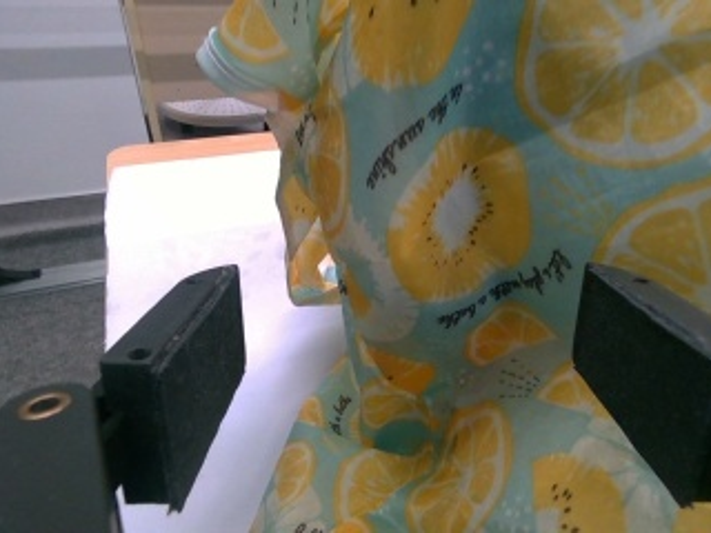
> Give the depth of point 458,180 relative to the camera.
a: 0.125m
b: 0.058m
a
> Give the depth of point 509,52 relative to the camera.
a: 0.106m
b: 0.076m
c: 0.149m
a
> Give the depth of point 301,467 relative to the camera.
a: 0.084m
b: 0.182m
b
> Give the depth of point 96,223 relative to the camera.
a: 0.381m
b: 0.742m
c: 2.813m
d: 1.445m
d
> Give the depth of point 123,27 relative to the camera.
a: 1.234m
b: 2.470m
c: 4.943m
d: 9.893m
a
